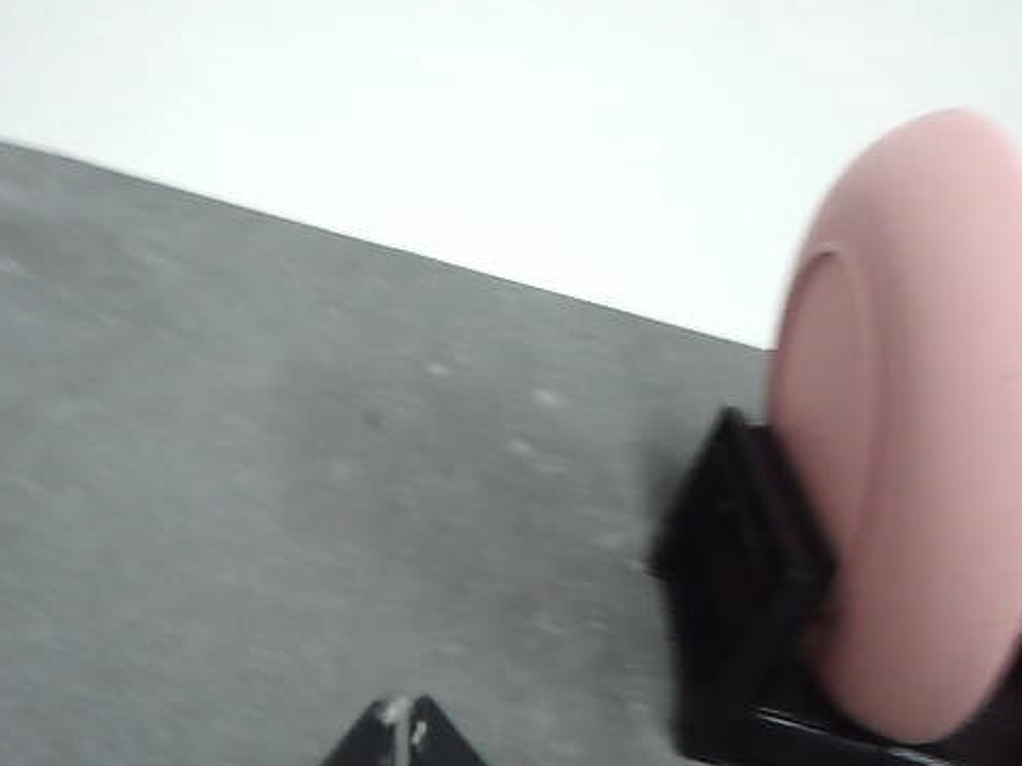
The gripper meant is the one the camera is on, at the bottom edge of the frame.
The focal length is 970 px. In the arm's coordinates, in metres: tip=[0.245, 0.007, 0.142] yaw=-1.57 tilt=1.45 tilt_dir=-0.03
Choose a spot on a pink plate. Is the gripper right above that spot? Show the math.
Pink plate: at (914, 374)
Going straight down, the gripper lands: below the image
Offset right in the image ≈ 0.126 m
Offset up in the image ≈ 0.141 m
Image right, in the arm's axes = (cos(yaw), sin(yaw)) = (cos(-1.57), sin(-1.57)) = (0.001, -1.000)
Image up, in the arm's axes = (-sin(yaw), cos(yaw)) = (1.000, 0.001)
Move = offset right * image right + offset up * image up = 0.126 * (0.001, -1.000) + 0.141 * (1.000, 0.001) = (0.141, -0.126) m
Target = tip + move = (0.245, 0.007) + (0.141, -0.126) = (0.386, -0.119) m
Distance to move = sqrt(0.141^2 + (-0.126)^2) = 0.189 m
Lined up (within 0.02 m)? 0.189 >= 0.02, so no
